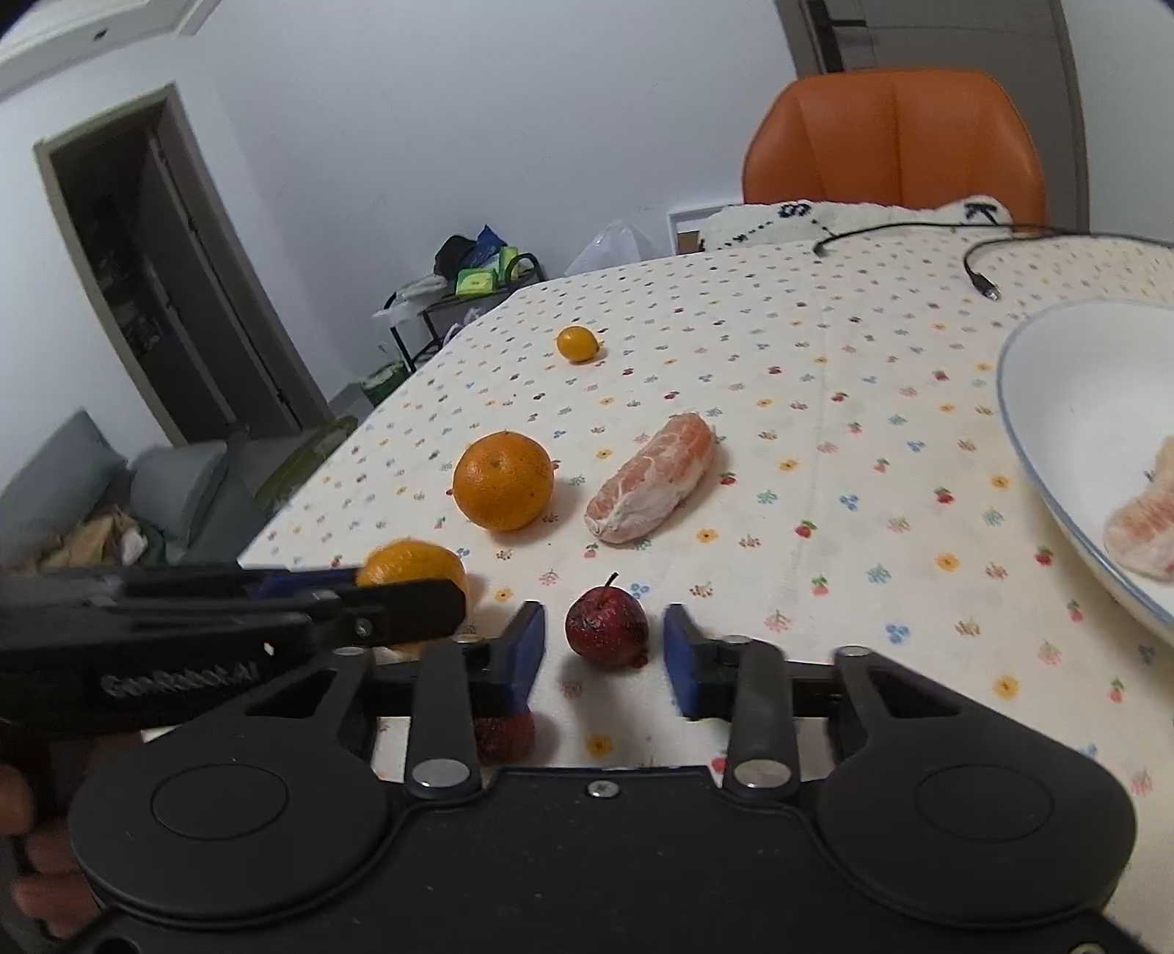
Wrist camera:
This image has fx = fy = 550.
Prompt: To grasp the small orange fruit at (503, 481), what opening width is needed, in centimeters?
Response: 4 cm

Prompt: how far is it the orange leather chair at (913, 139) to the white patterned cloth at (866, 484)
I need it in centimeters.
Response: 74 cm

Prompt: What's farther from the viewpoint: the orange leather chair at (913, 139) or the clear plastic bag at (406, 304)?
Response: the clear plastic bag

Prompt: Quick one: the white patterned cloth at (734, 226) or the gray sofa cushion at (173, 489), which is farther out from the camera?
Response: the gray sofa cushion

